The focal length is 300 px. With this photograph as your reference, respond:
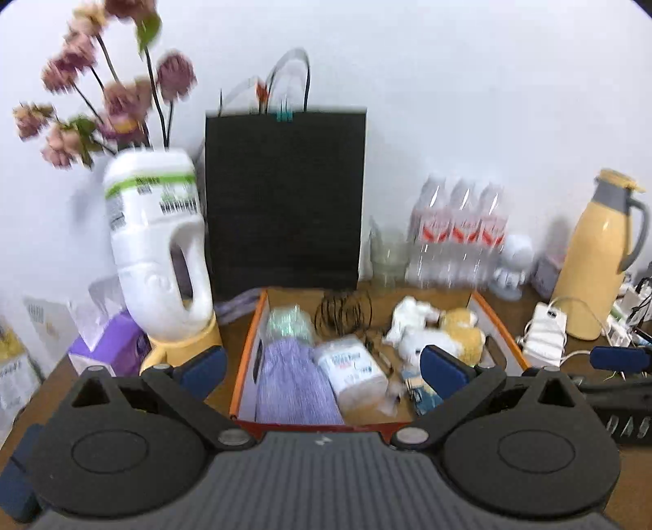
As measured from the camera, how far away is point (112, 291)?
1.168 feet

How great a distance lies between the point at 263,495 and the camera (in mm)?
42

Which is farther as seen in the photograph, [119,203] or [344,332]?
[344,332]

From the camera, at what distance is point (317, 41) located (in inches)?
16.64

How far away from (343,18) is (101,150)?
47.3 centimetres

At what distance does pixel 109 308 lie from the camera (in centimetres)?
34.3

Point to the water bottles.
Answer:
[461,237]

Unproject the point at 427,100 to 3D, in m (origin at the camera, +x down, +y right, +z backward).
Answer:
(-0.311, 0.186, -0.464)

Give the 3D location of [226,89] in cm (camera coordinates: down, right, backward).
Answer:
(-30.6, -16.3, -42.3)

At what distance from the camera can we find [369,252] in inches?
23.22

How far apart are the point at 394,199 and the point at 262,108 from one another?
0.961 ft

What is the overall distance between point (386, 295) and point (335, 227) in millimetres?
130

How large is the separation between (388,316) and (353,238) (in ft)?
0.437

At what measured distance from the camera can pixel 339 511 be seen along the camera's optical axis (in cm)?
3.9

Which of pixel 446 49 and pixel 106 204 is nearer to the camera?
pixel 106 204

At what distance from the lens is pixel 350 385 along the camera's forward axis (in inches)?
12.58

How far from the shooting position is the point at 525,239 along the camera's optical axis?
523 mm

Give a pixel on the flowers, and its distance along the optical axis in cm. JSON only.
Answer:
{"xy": [125, 102], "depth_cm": 29.3}
